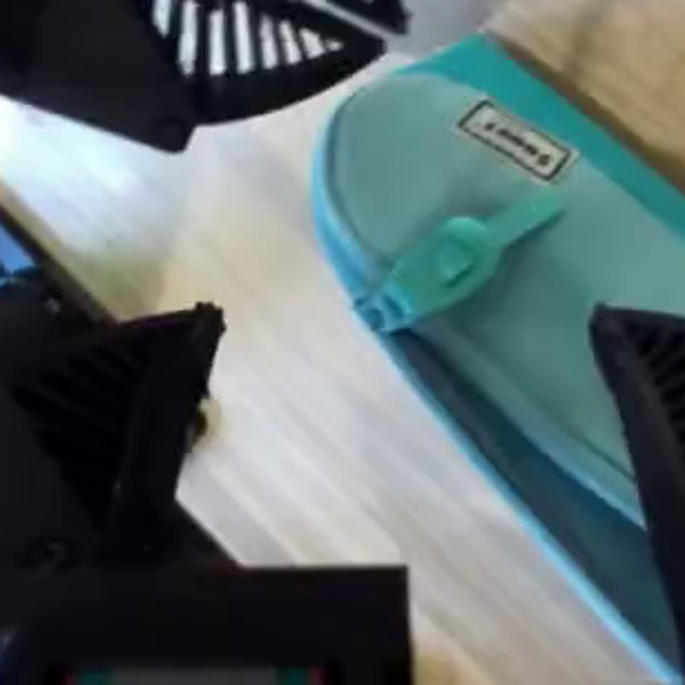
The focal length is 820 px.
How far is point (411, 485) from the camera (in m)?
0.379
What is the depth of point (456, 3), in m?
0.282
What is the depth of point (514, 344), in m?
0.214
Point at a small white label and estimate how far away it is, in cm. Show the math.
Position in the image: (518, 141)
Edge pixels: (470, 114), (564, 169)
Apparent size = √((564 - 470)² + (169 - 114)²) = 109 px
Actual size ≈ 3.3 cm
Distance from the camera = focal length × actual size / apparent size = 820 × 3.3 / 109 = 24.8 cm
